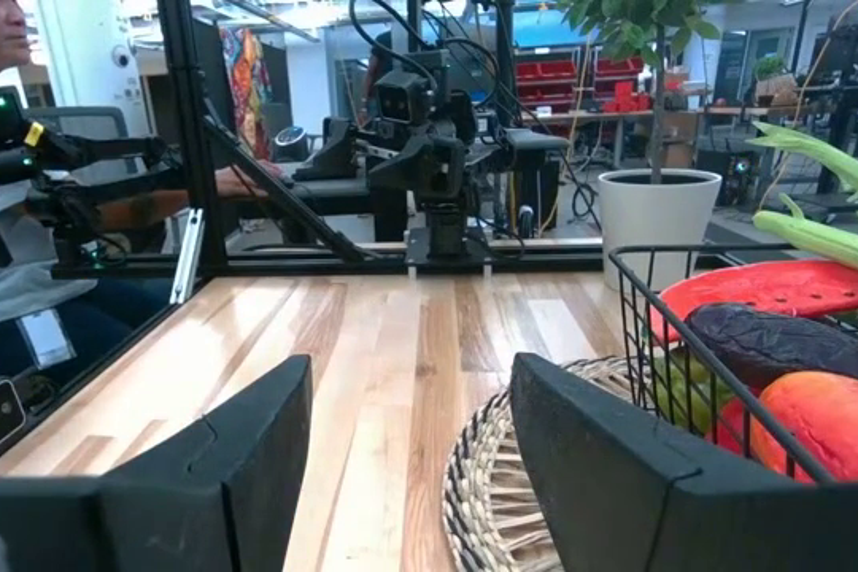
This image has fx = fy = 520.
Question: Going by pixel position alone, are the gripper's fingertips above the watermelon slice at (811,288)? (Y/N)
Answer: N

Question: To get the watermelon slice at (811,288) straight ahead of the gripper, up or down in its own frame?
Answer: Down

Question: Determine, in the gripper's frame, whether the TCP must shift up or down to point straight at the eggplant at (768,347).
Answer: Down

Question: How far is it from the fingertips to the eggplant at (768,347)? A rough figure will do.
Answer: 27 centimeters

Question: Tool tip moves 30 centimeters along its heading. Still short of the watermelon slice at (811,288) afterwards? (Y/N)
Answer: N

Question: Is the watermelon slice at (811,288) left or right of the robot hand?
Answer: Right

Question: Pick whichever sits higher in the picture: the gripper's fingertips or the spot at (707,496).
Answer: The gripper's fingertips

